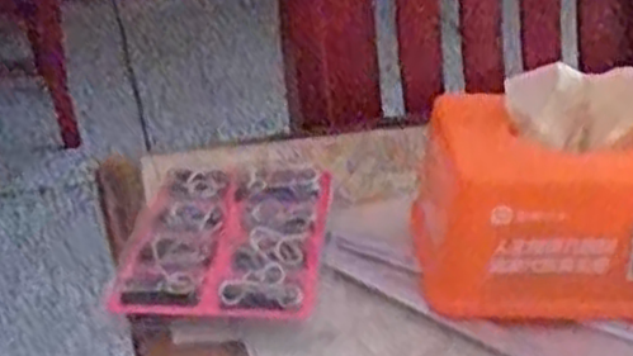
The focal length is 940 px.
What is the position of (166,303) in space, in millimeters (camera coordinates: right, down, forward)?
(-81, 68, 509)

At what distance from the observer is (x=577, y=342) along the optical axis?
1.663ft

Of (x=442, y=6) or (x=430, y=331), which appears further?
(x=442, y=6)

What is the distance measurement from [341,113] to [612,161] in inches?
12.93

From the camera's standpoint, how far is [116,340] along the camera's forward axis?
49.6cm

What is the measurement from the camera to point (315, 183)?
23.75 inches

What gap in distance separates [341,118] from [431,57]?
0.095 meters

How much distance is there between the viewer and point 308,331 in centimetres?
50.3

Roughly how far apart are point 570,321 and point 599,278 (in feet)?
0.107

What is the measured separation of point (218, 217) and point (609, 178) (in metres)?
0.230

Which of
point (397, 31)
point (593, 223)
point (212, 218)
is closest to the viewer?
point (593, 223)

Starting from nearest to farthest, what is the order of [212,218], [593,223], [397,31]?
[593,223], [212,218], [397,31]

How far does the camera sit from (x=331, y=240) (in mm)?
558

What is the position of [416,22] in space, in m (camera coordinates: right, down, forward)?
(0.085, -0.133, 0.805)

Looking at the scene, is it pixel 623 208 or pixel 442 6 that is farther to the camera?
pixel 442 6

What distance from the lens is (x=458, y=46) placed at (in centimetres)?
82.4

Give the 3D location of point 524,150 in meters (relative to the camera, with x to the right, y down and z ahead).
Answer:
(0.113, -0.015, 0.511)

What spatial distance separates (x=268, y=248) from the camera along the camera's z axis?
535 millimetres

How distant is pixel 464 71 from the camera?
83.2 cm

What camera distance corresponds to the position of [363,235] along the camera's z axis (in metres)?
0.572

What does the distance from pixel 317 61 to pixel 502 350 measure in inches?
13.91

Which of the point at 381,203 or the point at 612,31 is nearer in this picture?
the point at 381,203
